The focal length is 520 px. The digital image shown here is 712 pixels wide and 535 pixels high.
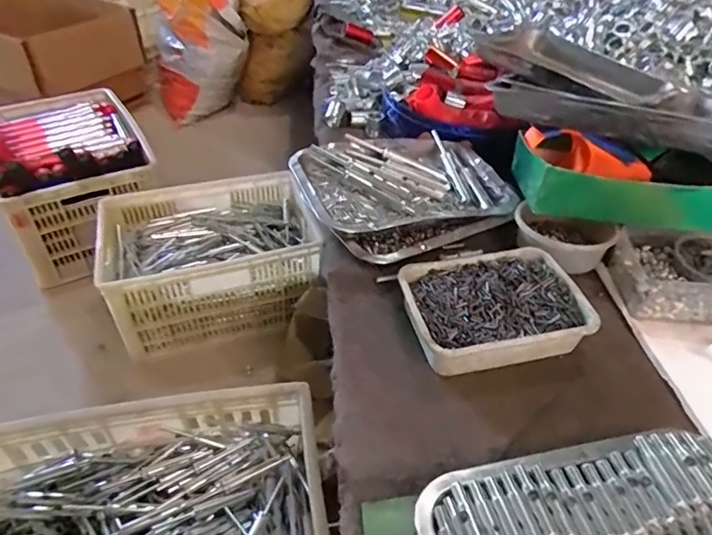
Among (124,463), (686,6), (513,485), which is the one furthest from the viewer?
(686,6)

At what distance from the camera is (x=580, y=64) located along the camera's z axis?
779 millimetres

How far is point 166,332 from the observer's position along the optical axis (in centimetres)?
110.3

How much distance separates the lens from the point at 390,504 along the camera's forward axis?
397 mm

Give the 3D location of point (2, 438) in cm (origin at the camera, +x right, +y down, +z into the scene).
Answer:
(-48.5, 23.4, 71.1)

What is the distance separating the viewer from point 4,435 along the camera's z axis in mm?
710

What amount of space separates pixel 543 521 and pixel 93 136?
49.91 inches

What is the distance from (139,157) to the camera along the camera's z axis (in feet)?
3.99

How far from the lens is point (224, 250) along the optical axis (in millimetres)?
1166

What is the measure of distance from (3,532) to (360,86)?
0.84m

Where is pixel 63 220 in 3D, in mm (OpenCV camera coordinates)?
(-671, -108, 1189)

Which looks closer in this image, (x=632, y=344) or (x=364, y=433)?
(x=364, y=433)

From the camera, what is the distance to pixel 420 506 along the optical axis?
366 millimetres

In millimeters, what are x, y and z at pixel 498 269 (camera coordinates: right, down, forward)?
(152, 2, 551)

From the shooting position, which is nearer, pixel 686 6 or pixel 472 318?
pixel 472 318

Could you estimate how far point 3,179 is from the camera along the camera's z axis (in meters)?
1.18

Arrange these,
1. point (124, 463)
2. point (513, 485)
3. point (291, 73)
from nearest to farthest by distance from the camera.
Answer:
point (513, 485), point (124, 463), point (291, 73)

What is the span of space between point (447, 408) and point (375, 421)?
6.9 centimetres

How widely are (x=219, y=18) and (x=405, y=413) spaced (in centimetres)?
177.4

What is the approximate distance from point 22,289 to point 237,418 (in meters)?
0.88

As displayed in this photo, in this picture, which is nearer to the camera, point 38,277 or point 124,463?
point 124,463

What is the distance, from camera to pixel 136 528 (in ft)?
2.29

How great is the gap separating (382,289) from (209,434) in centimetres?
43.1
